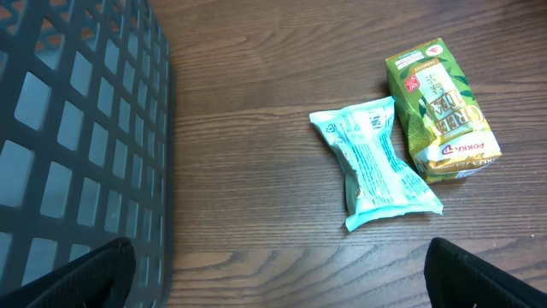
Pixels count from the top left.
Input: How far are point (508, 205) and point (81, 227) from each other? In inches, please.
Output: 13.0
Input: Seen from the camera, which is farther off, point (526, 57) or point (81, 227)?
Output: point (526, 57)
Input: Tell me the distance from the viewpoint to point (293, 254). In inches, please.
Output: 10.3
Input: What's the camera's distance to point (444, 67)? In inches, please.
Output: 9.9
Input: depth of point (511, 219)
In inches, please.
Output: 9.6
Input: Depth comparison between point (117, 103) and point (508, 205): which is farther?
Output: point (508, 205)
